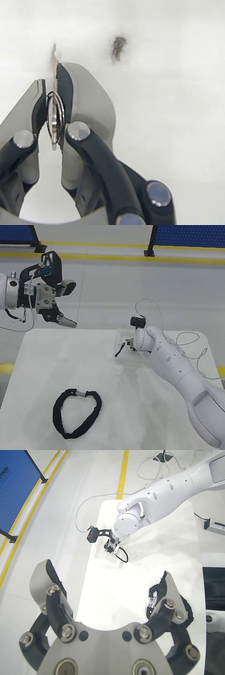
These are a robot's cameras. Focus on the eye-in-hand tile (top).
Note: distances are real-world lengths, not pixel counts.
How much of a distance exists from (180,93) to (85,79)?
0.060m

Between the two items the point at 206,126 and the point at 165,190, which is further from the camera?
the point at 206,126

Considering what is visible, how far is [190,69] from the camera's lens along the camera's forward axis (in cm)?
13.6

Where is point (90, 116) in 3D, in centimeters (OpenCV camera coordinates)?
(-1.1, 0.2, 9.8)

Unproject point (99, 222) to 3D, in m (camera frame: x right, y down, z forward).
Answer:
(-0.004, 0.031, 0.066)

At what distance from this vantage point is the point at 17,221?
2.39 inches

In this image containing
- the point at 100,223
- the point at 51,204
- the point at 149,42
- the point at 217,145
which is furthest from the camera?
the point at 51,204

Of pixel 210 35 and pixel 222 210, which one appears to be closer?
pixel 210 35

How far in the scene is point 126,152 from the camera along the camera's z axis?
0.156 meters

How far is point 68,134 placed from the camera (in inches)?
3.38

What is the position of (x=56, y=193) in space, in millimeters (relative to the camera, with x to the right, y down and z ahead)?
(-48, 70, 189)

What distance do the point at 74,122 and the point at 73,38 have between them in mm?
62

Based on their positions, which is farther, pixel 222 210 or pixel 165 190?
pixel 222 210

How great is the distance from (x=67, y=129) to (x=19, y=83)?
68 millimetres

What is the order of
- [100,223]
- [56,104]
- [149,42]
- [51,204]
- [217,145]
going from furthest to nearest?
[51,204] > [217,145] > [149,42] > [56,104] > [100,223]

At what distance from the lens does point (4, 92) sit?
0.449 feet

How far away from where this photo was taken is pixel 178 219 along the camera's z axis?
0.664 ft

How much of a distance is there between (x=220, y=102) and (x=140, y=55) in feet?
0.179

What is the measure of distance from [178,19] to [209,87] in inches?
1.68

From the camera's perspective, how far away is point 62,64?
0.115 m

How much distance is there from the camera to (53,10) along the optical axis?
0.119 meters

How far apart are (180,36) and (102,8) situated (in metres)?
0.047

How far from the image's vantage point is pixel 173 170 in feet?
0.543
